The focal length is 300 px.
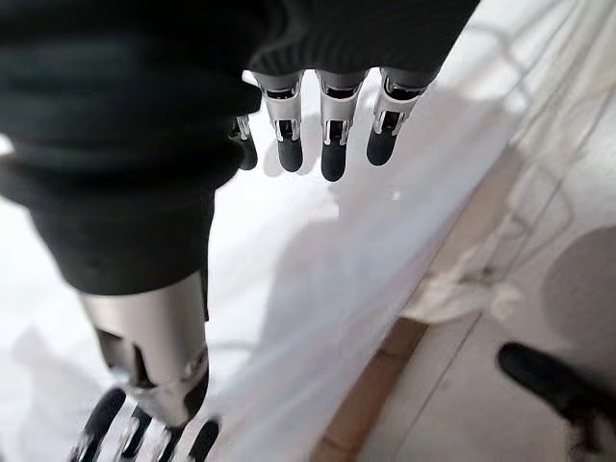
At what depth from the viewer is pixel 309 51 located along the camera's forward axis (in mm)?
77

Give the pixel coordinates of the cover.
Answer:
[318,289]

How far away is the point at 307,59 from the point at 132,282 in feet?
0.23

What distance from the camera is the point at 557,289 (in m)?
0.56

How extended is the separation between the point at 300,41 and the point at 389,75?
57 mm

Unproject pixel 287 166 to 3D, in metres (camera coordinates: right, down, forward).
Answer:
(-0.004, -0.050, 0.191)

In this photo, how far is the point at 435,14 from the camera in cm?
7.2

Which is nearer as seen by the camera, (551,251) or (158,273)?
(158,273)

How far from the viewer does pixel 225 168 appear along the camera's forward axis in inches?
2.54

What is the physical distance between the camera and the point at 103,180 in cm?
5.3

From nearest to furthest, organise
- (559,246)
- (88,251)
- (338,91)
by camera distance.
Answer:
1. (88,251)
2. (338,91)
3. (559,246)

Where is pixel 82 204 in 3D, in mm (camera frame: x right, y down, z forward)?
(-37, -7, 53)

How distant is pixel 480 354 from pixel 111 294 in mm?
744

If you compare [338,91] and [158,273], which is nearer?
[158,273]

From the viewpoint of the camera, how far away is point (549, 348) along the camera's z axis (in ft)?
1.93

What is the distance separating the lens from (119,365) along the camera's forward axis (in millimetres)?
86

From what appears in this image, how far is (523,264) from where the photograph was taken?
0.57 m
